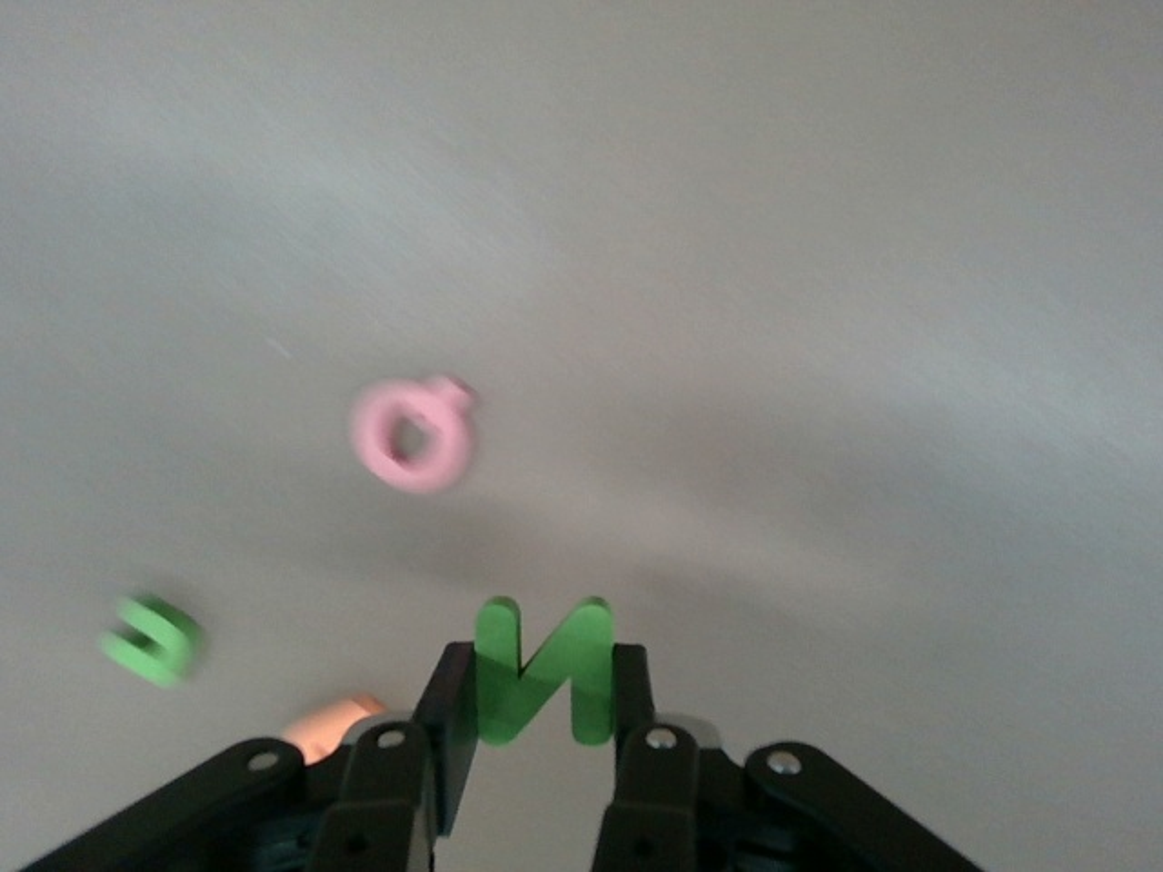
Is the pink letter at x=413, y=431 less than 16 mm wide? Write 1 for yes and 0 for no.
0
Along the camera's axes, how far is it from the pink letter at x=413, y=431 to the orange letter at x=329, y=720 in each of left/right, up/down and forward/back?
31 mm to the left, 98 mm down, 10 mm forward
